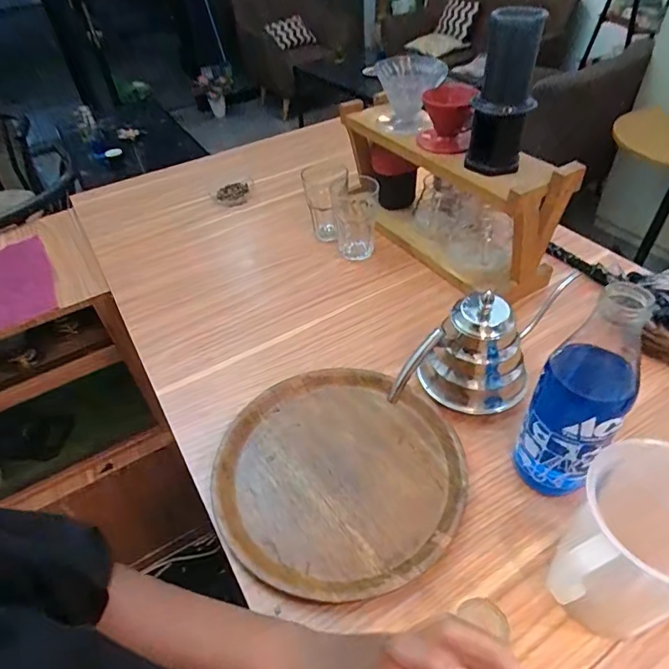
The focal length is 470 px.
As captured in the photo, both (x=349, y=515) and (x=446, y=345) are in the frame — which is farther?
(x=446, y=345)

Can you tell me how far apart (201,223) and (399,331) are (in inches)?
22.30

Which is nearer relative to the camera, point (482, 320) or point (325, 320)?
point (482, 320)

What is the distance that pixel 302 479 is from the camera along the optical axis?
1.889ft

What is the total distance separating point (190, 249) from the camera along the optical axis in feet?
3.277

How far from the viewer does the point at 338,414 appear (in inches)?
25.02

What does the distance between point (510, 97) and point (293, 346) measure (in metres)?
0.458

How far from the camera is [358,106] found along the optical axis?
89.9cm

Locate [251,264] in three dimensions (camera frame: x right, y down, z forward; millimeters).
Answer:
(-162, -136, 919)

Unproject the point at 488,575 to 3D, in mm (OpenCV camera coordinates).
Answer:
(158, 247, 483)

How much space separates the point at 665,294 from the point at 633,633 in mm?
474

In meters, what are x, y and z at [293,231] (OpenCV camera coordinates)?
(-0.085, -0.212, 0.969)

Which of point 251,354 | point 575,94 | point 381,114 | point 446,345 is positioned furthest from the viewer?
point 575,94

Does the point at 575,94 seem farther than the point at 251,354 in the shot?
Yes

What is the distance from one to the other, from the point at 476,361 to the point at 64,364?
0.864 meters

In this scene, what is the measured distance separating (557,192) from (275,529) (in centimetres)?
56.7

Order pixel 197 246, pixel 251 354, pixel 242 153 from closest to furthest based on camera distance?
1. pixel 251 354
2. pixel 197 246
3. pixel 242 153

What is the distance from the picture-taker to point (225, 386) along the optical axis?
694 mm

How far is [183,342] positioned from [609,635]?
0.661 metres

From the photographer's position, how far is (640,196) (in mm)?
1963

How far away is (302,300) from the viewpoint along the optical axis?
0.820 meters

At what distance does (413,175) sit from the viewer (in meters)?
0.908

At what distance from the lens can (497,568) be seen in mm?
487
